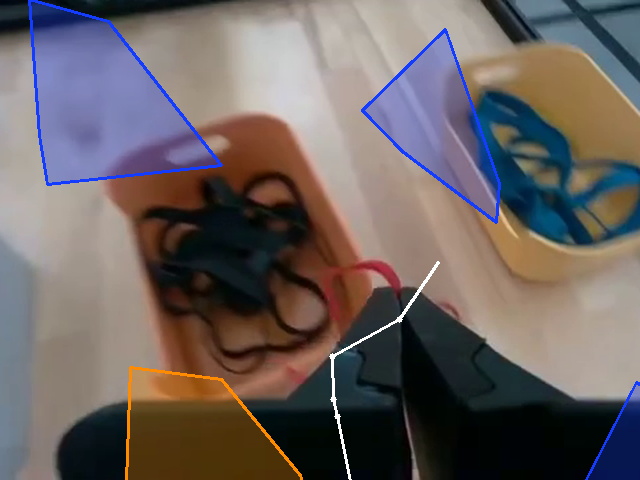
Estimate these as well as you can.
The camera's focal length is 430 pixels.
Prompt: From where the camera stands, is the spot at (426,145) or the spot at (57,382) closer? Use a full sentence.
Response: Looking at the spot at (426,145) and the spot at (57,382), the camera sits closer to the spot at (57,382).

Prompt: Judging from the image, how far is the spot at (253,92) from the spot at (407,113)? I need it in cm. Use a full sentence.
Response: The Euclidean distance from the spot at (253,92) to the spot at (407,113) measures 16.9 cm.

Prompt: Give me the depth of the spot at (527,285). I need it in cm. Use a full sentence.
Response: The distance between the lens and the spot at (527,285) is 34.8 cm.

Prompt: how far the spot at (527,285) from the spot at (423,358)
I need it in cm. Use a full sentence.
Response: The vector from the spot at (527,285) to the spot at (423,358) has a length of 31.5 cm.

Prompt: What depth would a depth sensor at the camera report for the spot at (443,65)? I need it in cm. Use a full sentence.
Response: From the viewpoint of this photo, the spot at (443,65) is 48.6 cm away.

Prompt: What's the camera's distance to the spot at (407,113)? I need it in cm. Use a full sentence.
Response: The range from the camera to the spot at (407,113) is 45.0 cm.

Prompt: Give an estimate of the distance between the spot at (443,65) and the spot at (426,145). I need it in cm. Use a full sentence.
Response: Between the spot at (443,65) and the spot at (426,145), the distance is 12.5 cm.

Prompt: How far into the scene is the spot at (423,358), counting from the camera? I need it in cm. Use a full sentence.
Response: Along the camera's viewing axis, the spot at (423,358) is 7.4 cm out.

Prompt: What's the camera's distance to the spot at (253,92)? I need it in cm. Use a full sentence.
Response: The range from the camera to the spot at (253,92) is 47.6 cm.

